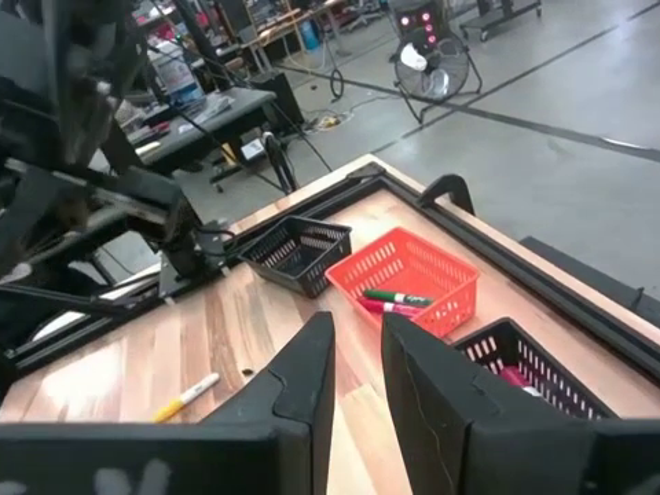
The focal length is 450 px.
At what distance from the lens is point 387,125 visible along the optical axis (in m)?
3.502

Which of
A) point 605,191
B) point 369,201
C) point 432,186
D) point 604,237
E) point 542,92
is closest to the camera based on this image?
point 432,186

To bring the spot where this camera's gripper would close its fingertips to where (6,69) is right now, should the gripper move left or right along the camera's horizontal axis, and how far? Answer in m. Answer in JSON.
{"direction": "left", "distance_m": 0.165}

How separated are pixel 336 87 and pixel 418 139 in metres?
1.935

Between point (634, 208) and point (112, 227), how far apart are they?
189.5 cm

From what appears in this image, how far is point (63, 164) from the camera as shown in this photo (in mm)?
254

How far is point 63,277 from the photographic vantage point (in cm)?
107.8

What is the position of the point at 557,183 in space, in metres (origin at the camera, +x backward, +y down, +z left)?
(-2.124, -0.299, -1.064)

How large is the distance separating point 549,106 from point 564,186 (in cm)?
95.6

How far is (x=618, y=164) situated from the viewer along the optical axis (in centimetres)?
207.8

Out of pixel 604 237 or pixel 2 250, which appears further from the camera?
pixel 604 237

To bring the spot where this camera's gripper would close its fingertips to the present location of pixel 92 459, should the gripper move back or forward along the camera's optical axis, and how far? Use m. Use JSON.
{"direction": "back", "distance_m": 0.073}

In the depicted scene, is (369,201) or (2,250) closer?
(2,250)

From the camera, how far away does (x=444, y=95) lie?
11.225 ft

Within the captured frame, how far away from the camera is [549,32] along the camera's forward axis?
154.88 inches

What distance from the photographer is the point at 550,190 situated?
2107mm

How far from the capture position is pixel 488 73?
3659mm

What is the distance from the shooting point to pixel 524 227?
1.951 m

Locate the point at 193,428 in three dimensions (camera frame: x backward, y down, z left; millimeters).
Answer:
(-36, 15, 11)

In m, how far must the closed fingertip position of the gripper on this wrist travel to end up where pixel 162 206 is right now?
0.203

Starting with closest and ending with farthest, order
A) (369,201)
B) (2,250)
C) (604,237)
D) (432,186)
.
1. (2,250)
2. (432,186)
3. (369,201)
4. (604,237)

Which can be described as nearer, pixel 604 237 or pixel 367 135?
pixel 604 237

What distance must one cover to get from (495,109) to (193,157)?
2.536 meters

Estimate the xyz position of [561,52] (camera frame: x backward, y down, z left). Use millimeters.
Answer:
(-3453, -1483, -1765)

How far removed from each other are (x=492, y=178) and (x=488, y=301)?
6.803 ft

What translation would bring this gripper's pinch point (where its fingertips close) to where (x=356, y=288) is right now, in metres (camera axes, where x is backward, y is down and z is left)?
(-0.441, 0.031, -0.026)

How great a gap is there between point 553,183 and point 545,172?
12.1 centimetres
